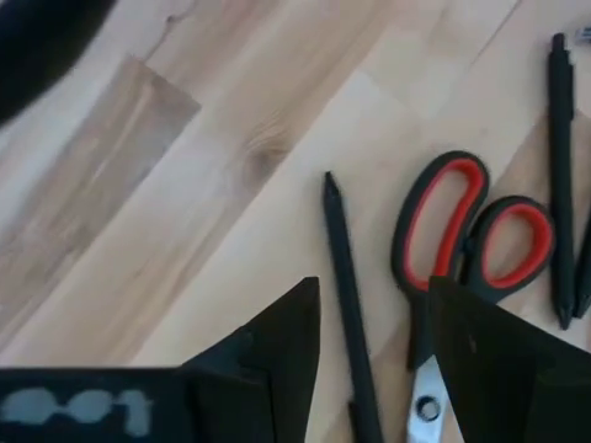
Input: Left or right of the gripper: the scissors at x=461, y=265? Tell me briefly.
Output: From what I can see, right.
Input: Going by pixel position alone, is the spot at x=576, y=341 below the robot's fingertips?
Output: Yes.
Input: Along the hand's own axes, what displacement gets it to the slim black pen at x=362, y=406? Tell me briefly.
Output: About 0.2 cm left, 7.8 cm down and 4.0 cm forward.
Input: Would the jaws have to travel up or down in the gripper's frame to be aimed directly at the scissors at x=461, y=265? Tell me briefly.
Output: It's down in the gripper's frame.
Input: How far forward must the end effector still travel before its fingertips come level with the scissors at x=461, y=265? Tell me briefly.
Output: Approximately 7.1 cm.
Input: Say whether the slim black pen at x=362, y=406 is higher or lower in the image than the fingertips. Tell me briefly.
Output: In the image, the slim black pen at x=362, y=406 appears lower than the fingertips.
